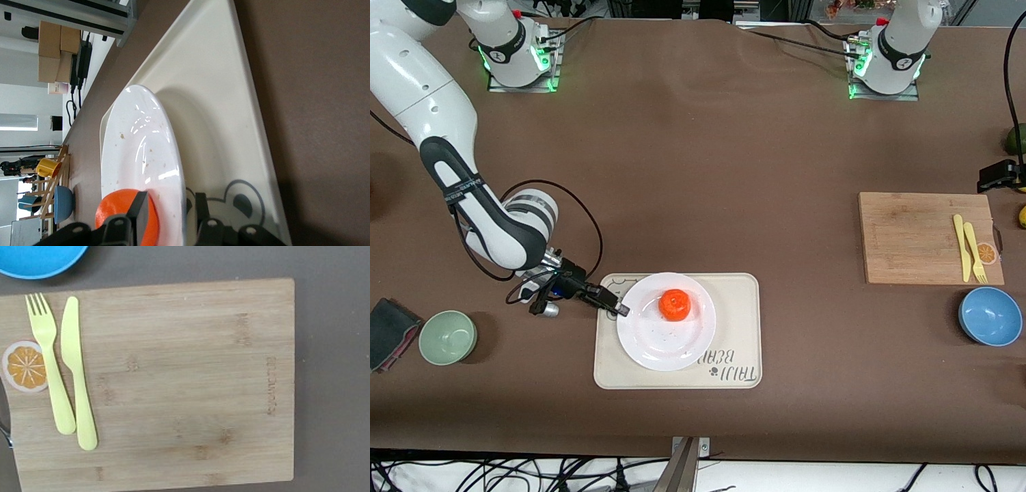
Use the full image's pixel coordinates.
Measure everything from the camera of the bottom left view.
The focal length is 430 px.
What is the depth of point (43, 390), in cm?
47.4
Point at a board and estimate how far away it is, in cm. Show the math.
Position in the image: (169, 382)
Edges: (138, 287), (149, 488)
Span in the image = sqrt((149 - 138)**2 + (488 - 287)**2) = 201 px
True span ~ 23.5 cm
Distance from the camera = focal length * true span / span in the image = 430 * 23.5 / 201 = 50.3 cm
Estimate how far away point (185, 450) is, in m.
0.50
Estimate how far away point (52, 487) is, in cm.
51.1
